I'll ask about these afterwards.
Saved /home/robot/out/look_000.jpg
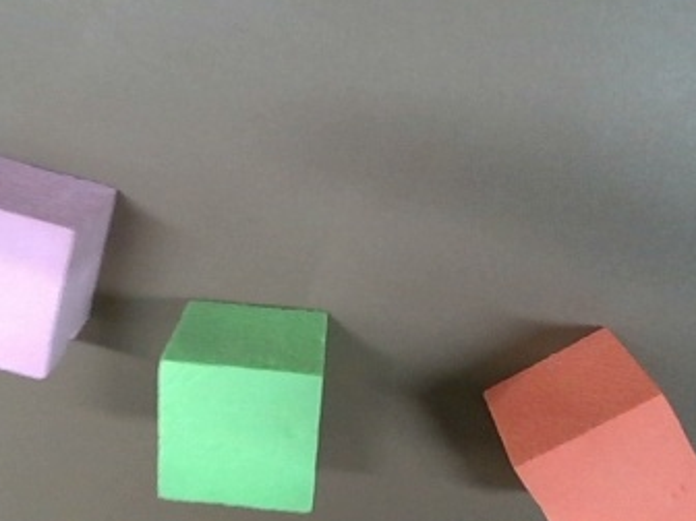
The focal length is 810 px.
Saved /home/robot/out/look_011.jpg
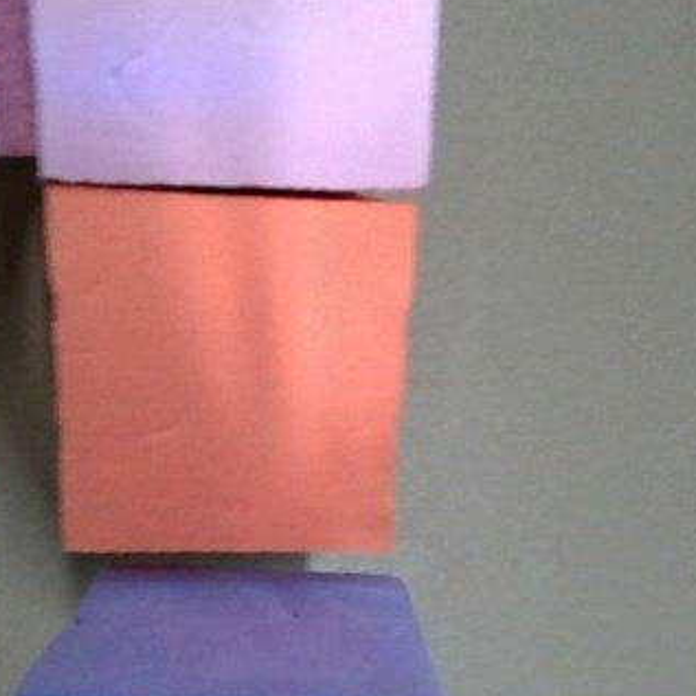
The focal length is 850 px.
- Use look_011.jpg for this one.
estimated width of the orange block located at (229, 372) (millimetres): 58
